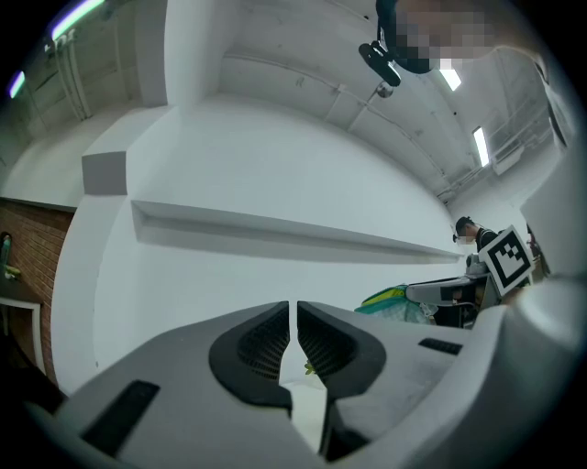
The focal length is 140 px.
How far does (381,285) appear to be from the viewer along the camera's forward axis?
906 millimetres

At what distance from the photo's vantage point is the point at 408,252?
1201 millimetres

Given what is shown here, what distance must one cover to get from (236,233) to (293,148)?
75.2 cm

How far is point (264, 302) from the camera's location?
62.6 centimetres

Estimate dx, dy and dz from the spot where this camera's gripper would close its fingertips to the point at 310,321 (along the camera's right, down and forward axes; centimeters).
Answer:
(0.4, 0.6, -2.4)

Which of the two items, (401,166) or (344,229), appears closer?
(344,229)

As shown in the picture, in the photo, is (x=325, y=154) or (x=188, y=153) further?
(x=325, y=154)

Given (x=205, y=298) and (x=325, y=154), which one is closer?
(x=205, y=298)

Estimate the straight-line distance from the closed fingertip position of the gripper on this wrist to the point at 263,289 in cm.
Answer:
60.2

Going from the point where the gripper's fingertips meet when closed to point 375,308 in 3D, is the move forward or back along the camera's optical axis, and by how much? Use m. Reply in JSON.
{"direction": "forward", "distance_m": 0.102}

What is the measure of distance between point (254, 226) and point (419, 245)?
4.943 ft

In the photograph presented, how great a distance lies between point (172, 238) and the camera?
587 millimetres

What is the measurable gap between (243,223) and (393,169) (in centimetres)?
217.1

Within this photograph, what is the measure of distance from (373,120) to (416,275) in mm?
2048

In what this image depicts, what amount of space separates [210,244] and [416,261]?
1.879 m

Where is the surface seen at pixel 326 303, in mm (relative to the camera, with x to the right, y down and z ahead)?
(193, 391, 720)

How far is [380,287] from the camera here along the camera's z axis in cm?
89.6

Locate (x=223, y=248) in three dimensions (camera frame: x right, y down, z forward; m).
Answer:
(-0.351, 0.073, 0.661)

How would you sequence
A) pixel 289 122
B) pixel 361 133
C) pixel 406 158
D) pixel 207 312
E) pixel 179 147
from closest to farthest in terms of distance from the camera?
pixel 207 312, pixel 179 147, pixel 289 122, pixel 361 133, pixel 406 158

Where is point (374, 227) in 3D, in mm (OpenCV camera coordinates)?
(575, -47, 889)

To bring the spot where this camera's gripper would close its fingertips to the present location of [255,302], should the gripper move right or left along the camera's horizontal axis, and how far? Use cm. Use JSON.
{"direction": "left", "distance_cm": 18.5}

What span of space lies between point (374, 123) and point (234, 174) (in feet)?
6.882

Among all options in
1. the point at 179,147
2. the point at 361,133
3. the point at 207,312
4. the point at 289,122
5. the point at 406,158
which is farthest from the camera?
the point at 406,158

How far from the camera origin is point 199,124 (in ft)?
2.510

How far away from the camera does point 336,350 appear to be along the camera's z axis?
0.199ft

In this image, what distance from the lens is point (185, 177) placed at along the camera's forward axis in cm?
57.3

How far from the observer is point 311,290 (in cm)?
72.6
